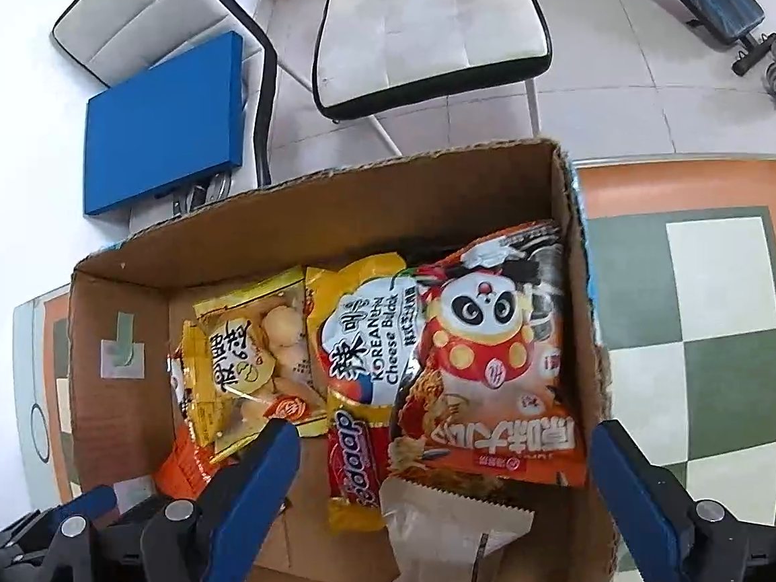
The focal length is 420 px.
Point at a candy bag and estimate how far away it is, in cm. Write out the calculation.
Location: (365, 314)
Endpoints: (358, 261), (382, 479)
Size in pixels = √((382 − 358)² + (479 − 261)²) = 219 px
Physical size ≈ 12.1 cm
Distance from the camera = focal length × physical size ÷ size in pixels = 420 × 12.1 ÷ 219 = 23.2 cm
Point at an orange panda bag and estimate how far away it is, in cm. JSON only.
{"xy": [481, 408], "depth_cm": 16.9}
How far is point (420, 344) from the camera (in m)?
0.201
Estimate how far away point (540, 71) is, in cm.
57.9
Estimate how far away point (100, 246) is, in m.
0.693
